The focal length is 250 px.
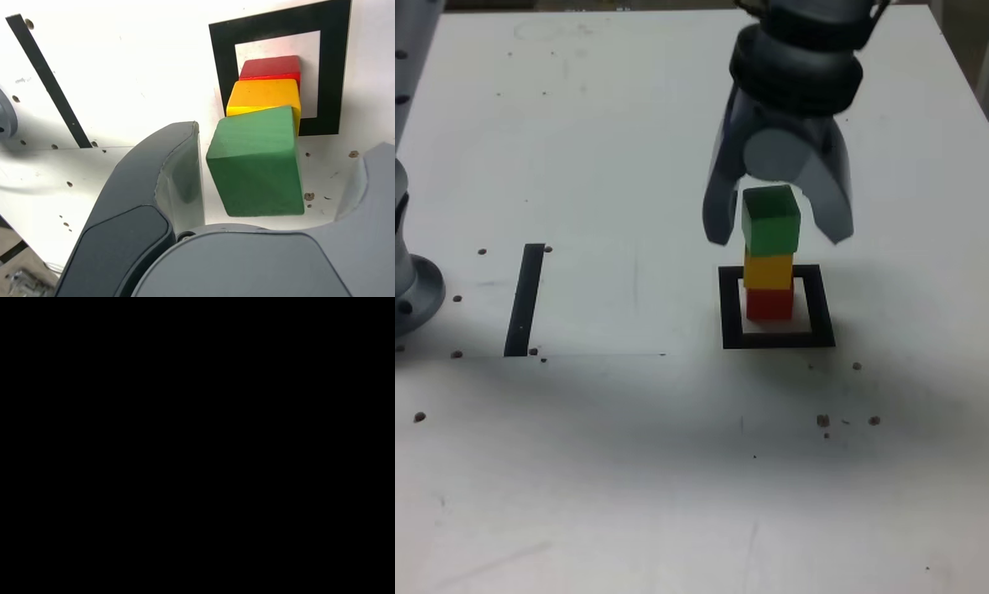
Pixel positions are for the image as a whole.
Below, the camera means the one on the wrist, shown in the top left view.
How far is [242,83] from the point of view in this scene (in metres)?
0.170

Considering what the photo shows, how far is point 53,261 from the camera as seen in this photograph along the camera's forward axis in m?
0.551

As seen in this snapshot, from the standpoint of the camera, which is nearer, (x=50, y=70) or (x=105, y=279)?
(x=105, y=279)

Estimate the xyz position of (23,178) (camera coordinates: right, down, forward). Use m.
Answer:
(-0.270, 0.046, 0.387)

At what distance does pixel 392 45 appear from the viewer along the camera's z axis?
0.173 metres

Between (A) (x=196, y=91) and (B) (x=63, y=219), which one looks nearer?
(A) (x=196, y=91)

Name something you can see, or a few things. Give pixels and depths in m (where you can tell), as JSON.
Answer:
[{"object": "yellow cube", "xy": [263, 96], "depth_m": 0.148}, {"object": "red cube", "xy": [271, 65], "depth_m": 0.182}, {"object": "green cube", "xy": [256, 161]}]

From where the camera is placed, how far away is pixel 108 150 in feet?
0.997

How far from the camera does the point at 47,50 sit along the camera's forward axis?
244 millimetres

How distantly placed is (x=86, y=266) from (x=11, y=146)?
0.368 m

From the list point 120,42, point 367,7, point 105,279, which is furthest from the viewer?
point 120,42

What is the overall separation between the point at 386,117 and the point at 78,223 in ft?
1.472

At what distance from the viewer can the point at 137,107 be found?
0.256m

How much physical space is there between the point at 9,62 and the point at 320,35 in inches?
11.81

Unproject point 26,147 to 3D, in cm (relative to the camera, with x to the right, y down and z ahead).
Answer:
(-23.4, -0.2, 34.0)

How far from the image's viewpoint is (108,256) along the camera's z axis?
6.5 centimetres

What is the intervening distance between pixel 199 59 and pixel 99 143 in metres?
0.161

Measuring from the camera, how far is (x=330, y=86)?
0.652 ft
